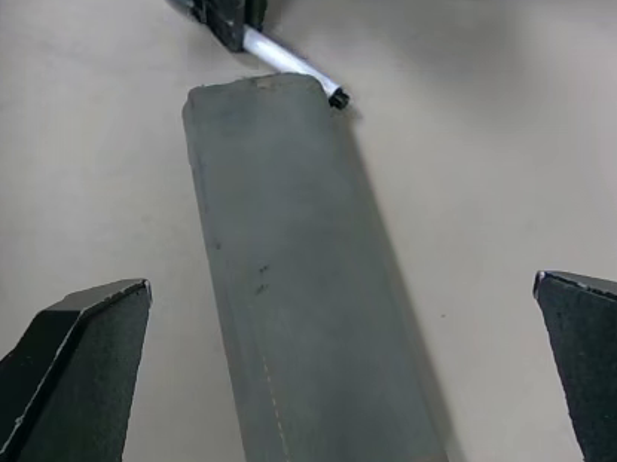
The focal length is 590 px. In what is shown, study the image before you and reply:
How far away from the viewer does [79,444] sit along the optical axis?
7.0cm

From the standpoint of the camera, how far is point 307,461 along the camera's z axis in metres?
0.178

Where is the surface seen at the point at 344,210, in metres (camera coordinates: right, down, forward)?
(0.013, -0.007, 0.217)

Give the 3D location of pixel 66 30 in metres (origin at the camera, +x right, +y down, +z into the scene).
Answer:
(-0.116, -0.096, 0.273)

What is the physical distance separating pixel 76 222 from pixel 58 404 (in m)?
0.175

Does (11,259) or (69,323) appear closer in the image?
(69,323)

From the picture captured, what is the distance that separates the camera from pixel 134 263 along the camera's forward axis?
0.219 m

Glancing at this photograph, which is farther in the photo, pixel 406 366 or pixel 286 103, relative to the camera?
pixel 286 103

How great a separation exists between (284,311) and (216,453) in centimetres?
5.2

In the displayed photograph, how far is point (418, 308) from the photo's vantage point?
21.7 cm

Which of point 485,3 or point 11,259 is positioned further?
point 485,3

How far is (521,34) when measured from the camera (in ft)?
0.938

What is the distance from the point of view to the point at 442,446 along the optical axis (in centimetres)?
18.8

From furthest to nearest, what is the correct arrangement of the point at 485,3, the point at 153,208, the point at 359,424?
the point at 485,3 → the point at 153,208 → the point at 359,424

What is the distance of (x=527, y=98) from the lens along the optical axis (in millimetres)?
267

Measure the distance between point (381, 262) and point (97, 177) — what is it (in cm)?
12.0

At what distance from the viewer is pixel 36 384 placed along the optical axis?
2.48 inches

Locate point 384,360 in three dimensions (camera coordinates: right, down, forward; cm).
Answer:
(2.4, 4.2, 19.3)

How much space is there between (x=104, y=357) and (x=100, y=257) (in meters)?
0.149

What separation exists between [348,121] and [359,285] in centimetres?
8.4

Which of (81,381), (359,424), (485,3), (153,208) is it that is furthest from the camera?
(485,3)

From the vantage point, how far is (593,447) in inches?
3.41
